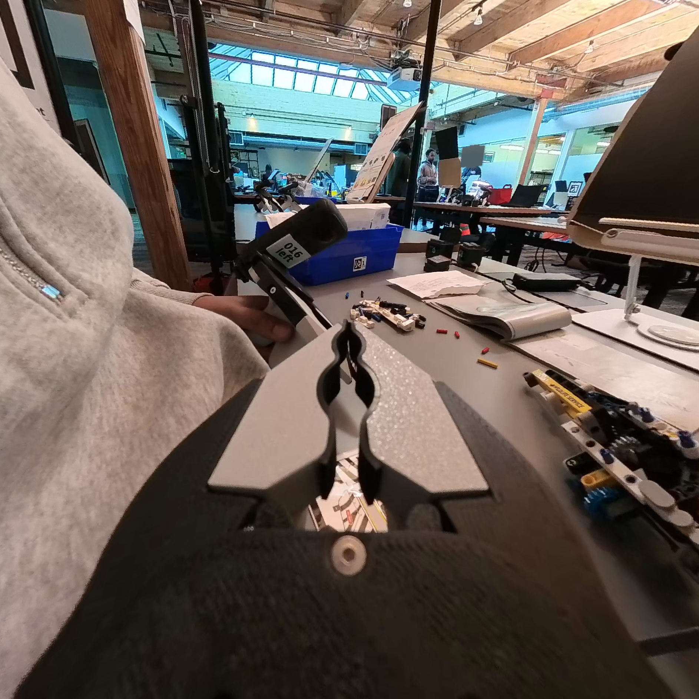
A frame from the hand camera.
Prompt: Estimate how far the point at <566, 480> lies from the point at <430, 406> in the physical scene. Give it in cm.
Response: ~20.4 cm.

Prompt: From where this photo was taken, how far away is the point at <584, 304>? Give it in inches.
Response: ~22.9 in.

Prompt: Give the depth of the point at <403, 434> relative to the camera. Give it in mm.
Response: ~76 mm.

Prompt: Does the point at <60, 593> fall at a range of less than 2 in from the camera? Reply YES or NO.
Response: NO.

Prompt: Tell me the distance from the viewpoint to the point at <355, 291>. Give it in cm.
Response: ~59.0 cm.

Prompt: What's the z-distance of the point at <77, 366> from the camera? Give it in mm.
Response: ~98 mm.

